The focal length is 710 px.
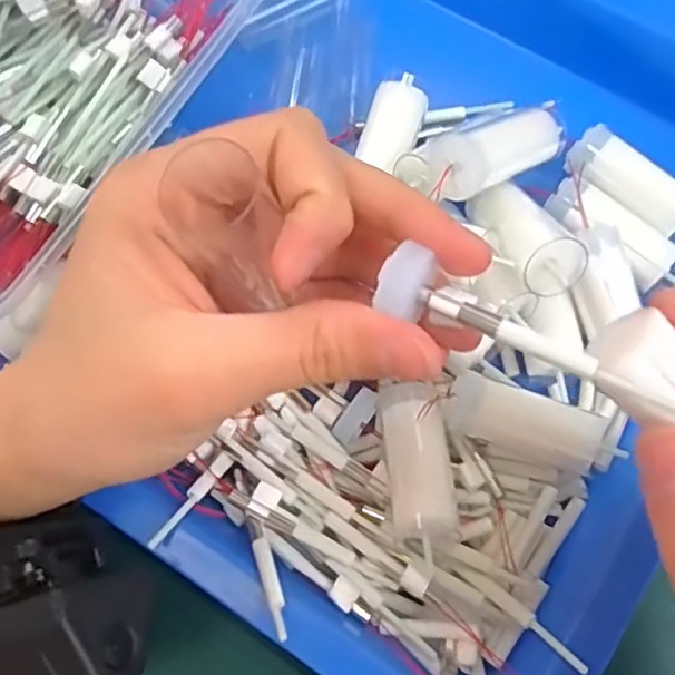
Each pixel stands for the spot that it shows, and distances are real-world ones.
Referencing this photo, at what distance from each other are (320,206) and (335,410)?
107mm

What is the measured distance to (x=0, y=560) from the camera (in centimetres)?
19.2

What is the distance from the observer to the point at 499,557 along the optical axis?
233 mm

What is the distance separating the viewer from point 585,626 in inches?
8.23

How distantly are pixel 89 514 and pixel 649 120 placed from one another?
0.262 metres

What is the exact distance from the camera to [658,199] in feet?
0.843

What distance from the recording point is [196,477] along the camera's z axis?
0.766 feet

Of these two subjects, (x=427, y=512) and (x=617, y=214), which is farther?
(x=617, y=214)

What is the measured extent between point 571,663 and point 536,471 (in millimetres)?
61

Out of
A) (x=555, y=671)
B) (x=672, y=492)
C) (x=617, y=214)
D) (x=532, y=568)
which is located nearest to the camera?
(x=672, y=492)

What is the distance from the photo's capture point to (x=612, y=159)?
25.9cm

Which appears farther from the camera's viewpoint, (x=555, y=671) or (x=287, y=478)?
(x=287, y=478)

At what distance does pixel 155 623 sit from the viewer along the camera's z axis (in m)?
0.225

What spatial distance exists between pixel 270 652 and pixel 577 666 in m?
0.096

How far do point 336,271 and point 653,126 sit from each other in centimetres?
18.8

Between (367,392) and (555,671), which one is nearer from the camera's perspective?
(555,671)

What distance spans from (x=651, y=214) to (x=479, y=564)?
140 millimetres

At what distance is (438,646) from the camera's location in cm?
21.7

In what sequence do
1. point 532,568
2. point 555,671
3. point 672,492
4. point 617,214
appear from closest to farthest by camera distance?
point 672,492
point 555,671
point 532,568
point 617,214

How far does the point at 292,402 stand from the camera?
0.816 ft

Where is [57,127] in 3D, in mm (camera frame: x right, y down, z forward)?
(-96, -72, 241)

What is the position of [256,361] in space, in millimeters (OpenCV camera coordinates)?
(-18, 5, 154)

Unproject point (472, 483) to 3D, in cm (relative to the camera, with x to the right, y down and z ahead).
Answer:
(4.5, 4.9, 23.5)
